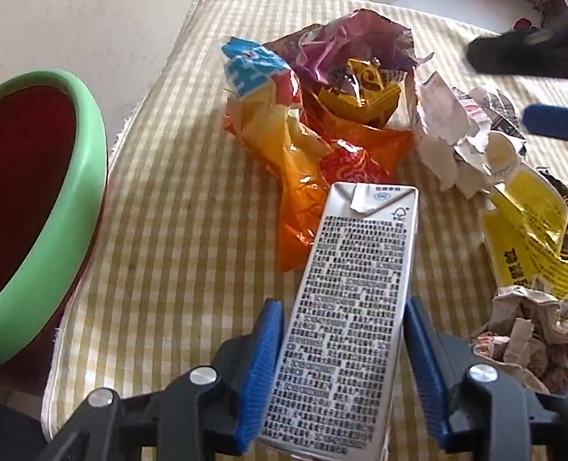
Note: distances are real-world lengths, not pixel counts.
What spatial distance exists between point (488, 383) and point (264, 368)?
0.059 meters

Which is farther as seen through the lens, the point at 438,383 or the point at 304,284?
the point at 304,284

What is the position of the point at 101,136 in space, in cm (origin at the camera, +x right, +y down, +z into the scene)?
(-11.9, -5.7, 20.1)

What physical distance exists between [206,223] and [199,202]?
0.015m

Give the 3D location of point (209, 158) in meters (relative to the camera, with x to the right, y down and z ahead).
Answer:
(-0.048, -0.045, 0.218)

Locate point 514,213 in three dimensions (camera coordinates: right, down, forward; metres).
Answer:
(0.119, -0.008, 0.158)

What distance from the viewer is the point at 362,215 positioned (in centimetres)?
14.2

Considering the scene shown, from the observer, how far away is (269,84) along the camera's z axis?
164mm

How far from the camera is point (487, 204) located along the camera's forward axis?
207mm

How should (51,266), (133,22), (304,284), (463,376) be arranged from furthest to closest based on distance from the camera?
(133,22), (51,266), (304,284), (463,376)

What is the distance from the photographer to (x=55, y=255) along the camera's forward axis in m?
0.155

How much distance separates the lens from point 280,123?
0.163 metres

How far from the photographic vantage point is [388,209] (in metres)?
0.140

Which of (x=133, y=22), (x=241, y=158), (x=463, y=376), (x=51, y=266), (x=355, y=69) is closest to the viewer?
(x=463, y=376)

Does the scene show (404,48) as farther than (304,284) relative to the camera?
Yes

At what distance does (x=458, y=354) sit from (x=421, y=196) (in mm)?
144

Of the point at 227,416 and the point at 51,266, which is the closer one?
the point at 227,416

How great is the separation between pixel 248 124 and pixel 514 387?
161mm

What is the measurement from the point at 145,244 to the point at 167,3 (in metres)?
0.486

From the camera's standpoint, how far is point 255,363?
89 millimetres

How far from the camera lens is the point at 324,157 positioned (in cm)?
17.1

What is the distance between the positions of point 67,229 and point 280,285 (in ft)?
0.383

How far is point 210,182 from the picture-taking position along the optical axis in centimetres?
20.9
